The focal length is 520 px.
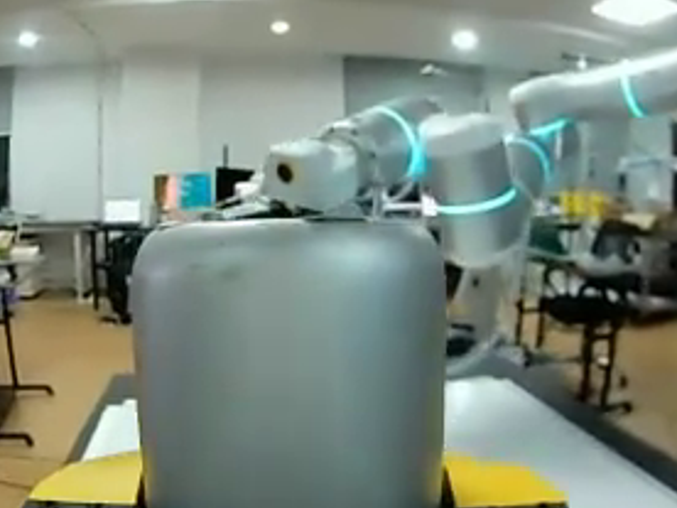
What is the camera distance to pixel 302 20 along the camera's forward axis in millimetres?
4207

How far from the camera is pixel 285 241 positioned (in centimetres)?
7.2

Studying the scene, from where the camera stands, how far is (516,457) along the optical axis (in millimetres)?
534

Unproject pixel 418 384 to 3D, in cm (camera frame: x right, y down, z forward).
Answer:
(1.2, 2.0, 7.8)

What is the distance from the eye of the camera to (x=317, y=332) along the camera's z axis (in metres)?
0.070

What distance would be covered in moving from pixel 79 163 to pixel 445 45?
12.623 ft

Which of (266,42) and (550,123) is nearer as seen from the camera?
(550,123)

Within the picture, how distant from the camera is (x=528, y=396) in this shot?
710mm

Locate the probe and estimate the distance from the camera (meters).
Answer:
(293,361), 0.070 meters

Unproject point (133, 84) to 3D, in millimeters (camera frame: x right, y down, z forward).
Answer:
(-2000, -1661, 4632)

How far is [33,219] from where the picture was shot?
4.476 metres

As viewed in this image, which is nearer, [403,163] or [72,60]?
[403,163]

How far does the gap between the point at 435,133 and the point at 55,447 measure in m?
2.110

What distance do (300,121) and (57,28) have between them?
2531mm

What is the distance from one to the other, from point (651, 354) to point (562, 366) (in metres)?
0.987

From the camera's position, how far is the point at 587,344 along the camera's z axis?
2198 mm

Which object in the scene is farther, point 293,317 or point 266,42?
point 266,42

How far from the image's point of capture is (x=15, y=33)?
3.565 m
